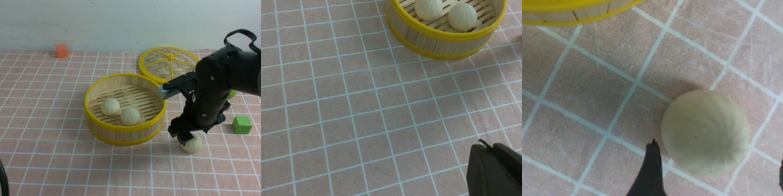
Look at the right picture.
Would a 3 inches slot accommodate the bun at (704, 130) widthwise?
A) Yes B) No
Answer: A
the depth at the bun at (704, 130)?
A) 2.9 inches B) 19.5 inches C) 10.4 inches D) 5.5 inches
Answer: D
